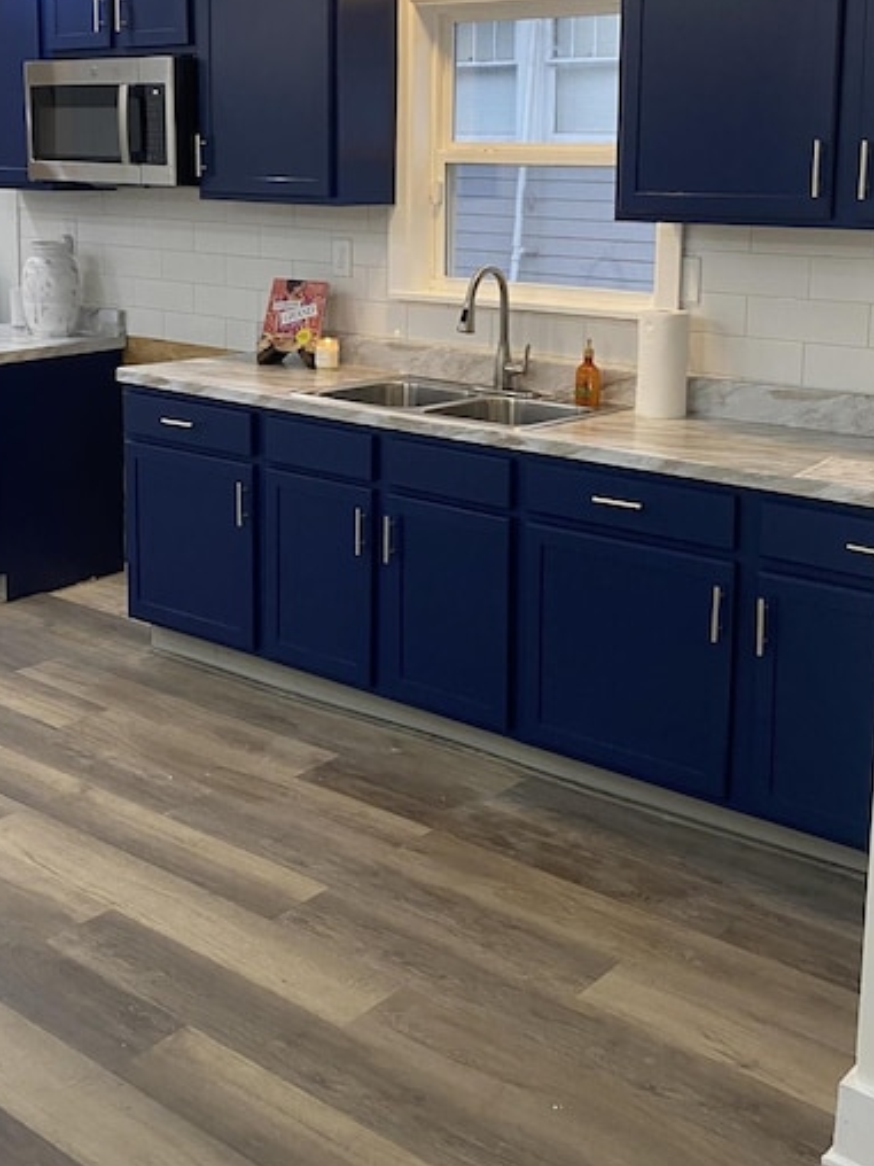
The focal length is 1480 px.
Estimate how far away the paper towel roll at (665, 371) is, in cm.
382.4
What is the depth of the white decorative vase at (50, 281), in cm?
542.2
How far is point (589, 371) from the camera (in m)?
4.062
